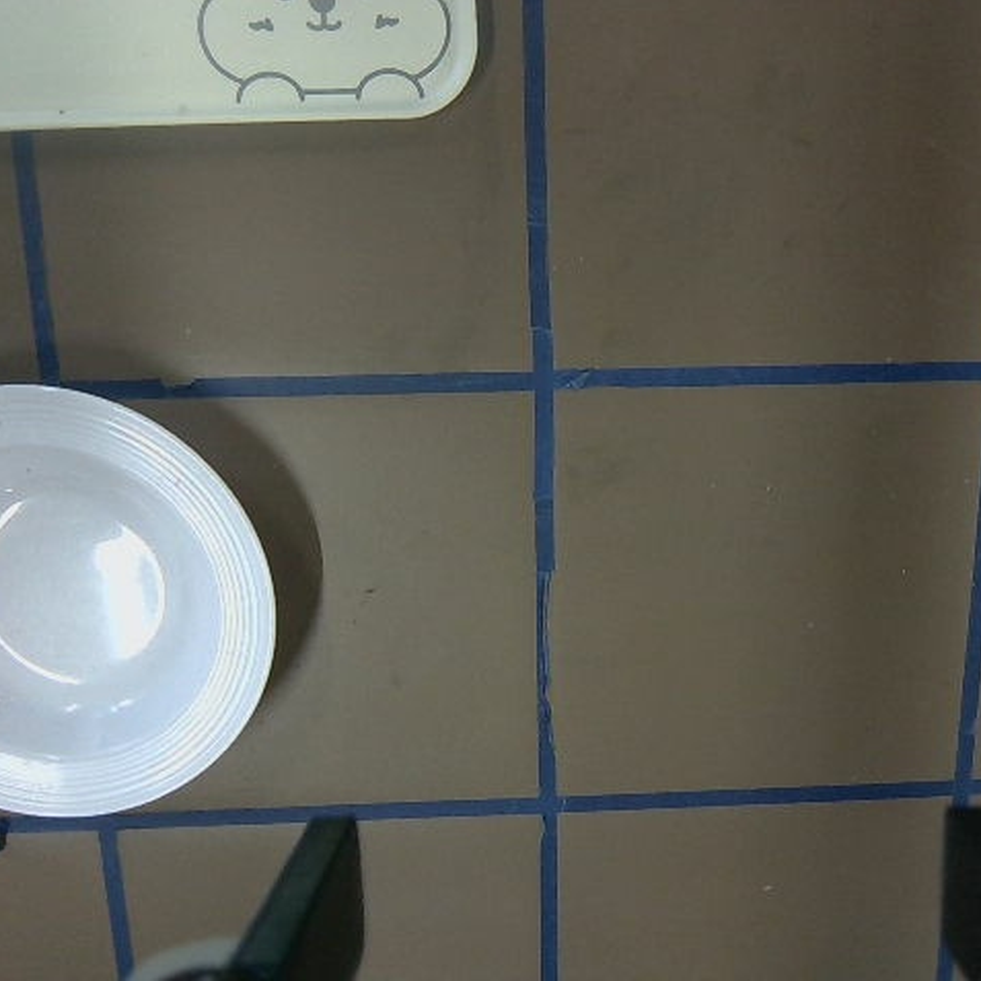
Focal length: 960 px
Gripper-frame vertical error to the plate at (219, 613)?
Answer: Down: 4.1 cm
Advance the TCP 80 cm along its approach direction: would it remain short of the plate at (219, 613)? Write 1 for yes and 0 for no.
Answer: 0
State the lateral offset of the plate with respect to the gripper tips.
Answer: Left: 19.1 cm
